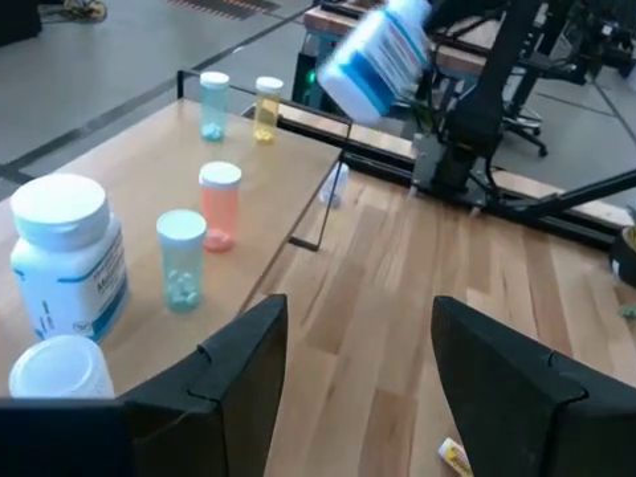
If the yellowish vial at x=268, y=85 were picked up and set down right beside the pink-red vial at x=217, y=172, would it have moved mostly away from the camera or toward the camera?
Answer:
toward the camera
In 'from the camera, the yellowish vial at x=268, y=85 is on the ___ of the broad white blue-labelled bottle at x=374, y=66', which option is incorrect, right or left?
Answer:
right
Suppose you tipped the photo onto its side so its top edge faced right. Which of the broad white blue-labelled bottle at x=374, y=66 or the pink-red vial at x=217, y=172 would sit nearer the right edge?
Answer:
the broad white blue-labelled bottle
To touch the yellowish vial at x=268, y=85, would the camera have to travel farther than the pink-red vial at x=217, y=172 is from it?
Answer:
yes
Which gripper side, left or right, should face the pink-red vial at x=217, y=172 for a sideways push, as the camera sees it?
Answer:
left
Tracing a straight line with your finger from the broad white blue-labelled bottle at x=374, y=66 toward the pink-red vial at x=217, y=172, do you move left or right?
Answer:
left
